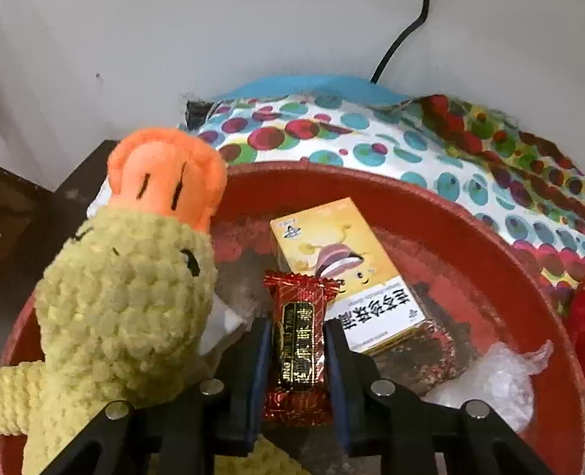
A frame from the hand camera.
What's the range from the camera to pixel (329, 313)? -> 140 mm
Does pixel (524, 316) appear deeper in the image than pixel (394, 168)? (Y/N) -> N
Say the depth of pixel (222, 329). -> 130 mm
Can you measure pixel (329, 313) to pixel (340, 410)? -> 70 mm
Give me the direct distance from pixel (524, 316) to pixel (474, 146). -> 191 mm
